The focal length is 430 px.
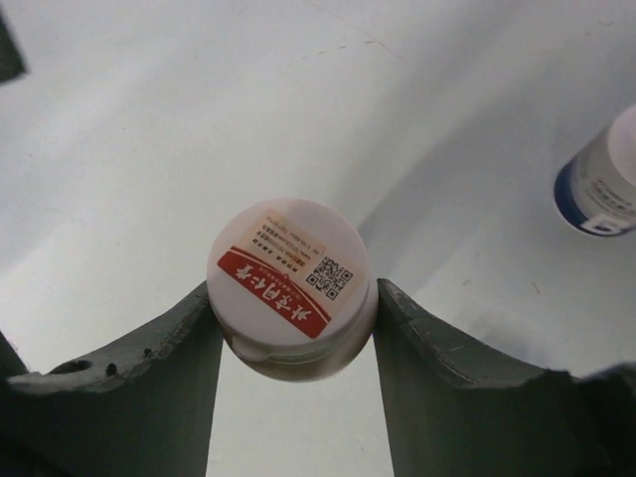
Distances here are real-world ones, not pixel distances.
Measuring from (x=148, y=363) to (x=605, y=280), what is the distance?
0.833 ft

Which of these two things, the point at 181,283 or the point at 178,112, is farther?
the point at 178,112

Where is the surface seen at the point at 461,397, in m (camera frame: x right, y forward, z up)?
(0.020, 0.062, -0.023)

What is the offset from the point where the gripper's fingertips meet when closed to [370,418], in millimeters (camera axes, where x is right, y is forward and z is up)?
(35, 81, -79)

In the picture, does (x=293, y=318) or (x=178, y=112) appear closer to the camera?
(x=293, y=318)

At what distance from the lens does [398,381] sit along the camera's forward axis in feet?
0.326

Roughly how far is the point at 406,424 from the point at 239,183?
210 mm

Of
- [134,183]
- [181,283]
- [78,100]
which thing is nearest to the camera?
[181,283]

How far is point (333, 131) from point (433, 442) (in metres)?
0.233

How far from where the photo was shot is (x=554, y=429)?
4.6 cm

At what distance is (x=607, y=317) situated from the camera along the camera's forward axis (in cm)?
23.8

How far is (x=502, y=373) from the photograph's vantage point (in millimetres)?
71

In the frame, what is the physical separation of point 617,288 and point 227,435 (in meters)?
0.231

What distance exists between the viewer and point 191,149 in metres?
0.286

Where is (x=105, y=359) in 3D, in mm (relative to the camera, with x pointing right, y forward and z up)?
(-40, 79, -23)

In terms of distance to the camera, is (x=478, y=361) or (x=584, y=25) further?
(x=584, y=25)

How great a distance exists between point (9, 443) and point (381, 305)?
9.5cm

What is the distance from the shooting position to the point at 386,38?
0.986ft

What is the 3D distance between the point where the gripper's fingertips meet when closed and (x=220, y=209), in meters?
0.139

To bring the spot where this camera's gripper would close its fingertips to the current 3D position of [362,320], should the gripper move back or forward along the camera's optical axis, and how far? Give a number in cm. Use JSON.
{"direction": "back", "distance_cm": 4.1}

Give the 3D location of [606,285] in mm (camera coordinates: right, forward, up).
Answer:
(160, 243, -26)

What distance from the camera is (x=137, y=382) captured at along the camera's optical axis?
0.064 metres

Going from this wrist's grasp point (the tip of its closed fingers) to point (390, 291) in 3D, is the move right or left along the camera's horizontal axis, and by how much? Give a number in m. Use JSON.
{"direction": "right", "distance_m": 0.028}

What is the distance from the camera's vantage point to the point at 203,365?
0.103 m

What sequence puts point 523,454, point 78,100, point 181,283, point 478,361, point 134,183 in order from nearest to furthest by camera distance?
point 523,454 < point 478,361 < point 181,283 < point 134,183 < point 78,100

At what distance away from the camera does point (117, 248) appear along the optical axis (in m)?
0.268

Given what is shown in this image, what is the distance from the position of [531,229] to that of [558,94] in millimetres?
95
